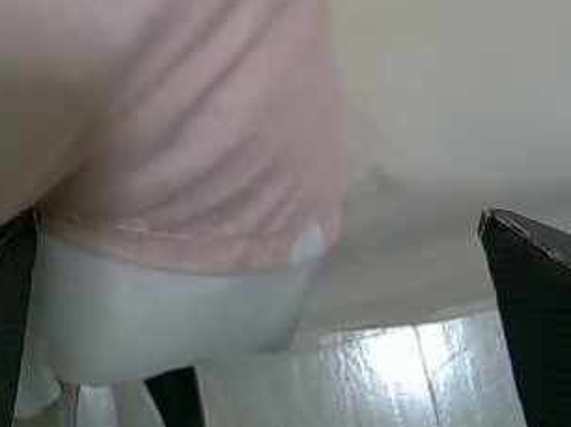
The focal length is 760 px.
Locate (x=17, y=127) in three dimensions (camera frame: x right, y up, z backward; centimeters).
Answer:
(-2.7, 0.9, -7.4)

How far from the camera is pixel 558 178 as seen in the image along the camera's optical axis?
0.229 m

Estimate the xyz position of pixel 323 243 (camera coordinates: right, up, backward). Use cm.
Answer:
(0.6, -0.5, -12.7)

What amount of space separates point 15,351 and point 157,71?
0.126 ft

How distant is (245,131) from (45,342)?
0.046 metres

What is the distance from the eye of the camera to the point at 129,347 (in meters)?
0.111

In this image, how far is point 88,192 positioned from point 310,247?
0.040 meters

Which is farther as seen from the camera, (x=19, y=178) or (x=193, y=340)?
(x=193, y=340)

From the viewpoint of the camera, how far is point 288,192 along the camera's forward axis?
11.3 centimetres

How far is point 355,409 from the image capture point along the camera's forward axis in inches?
29.54

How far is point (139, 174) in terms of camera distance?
9.3 cm

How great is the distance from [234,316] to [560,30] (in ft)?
0.511

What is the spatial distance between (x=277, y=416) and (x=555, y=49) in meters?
0.579

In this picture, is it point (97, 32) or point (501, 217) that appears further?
point (501, 217)

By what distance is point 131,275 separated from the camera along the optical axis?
0.102m

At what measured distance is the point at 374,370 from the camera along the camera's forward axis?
759mm

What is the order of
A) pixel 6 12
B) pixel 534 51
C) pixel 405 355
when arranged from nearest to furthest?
pixel 6 12, pixel 534 51, pixel 405 355

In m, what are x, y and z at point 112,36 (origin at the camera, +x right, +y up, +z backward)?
(-0.018, 0.019, -0.077)

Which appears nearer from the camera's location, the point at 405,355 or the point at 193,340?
the point at 193,340

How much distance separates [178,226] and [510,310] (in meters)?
0.048

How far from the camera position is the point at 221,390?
74.2cm

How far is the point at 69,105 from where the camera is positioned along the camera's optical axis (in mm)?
77

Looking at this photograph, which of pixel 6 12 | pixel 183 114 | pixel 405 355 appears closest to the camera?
pixel 6 12
